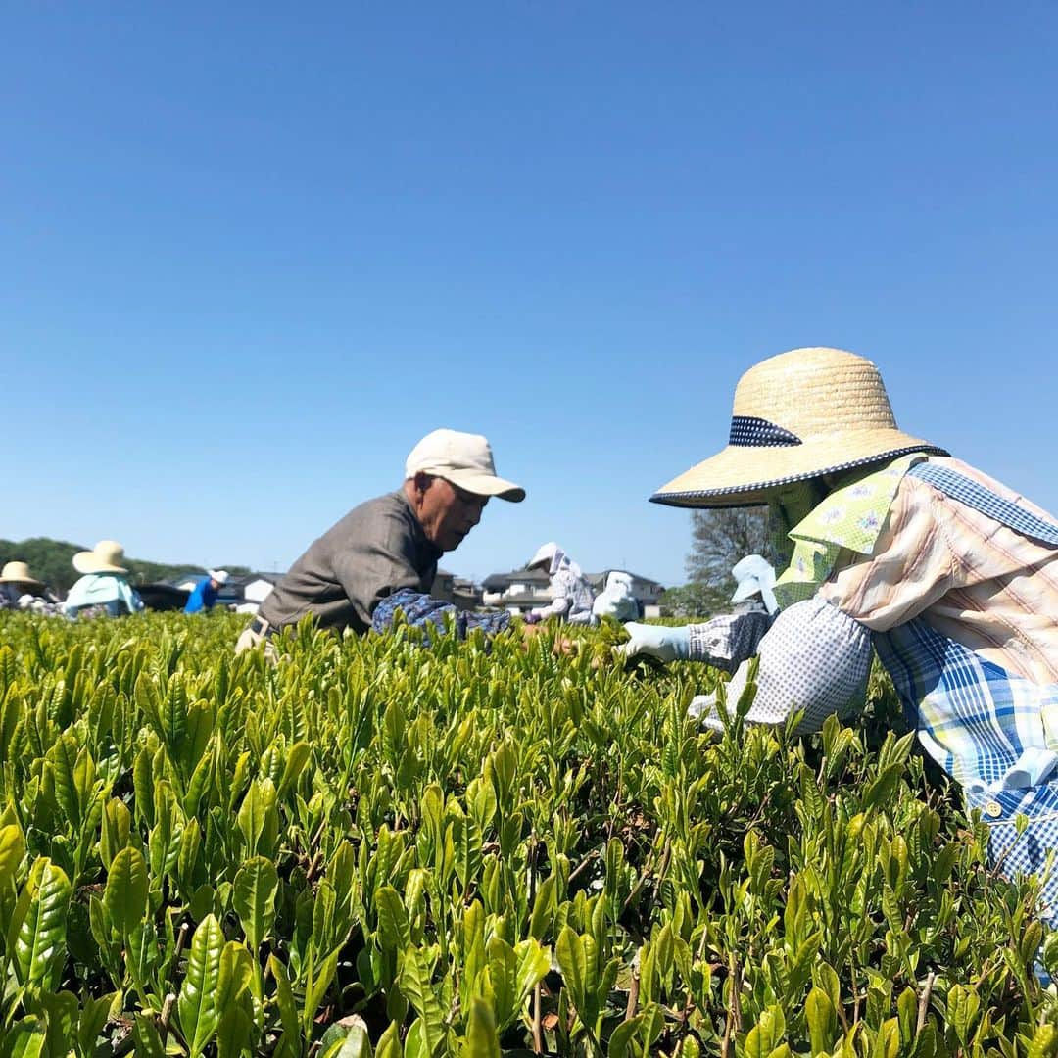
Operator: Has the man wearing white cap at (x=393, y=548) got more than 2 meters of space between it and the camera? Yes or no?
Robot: yes
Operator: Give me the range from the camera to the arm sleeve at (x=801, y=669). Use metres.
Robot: ~1.9 meters
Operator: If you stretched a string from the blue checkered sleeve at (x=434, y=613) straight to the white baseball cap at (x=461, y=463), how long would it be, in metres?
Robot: ~0.5 meters
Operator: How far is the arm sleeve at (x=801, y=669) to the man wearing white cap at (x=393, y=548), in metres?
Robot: ~1.2 meters
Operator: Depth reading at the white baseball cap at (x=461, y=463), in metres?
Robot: ~3.0 meters
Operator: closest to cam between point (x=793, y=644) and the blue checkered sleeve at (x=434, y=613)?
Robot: point (x=793, y=644)
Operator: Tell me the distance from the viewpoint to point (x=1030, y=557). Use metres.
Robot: ~1.9 meters
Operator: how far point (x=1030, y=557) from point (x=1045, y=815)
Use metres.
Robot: ~0.4 meters
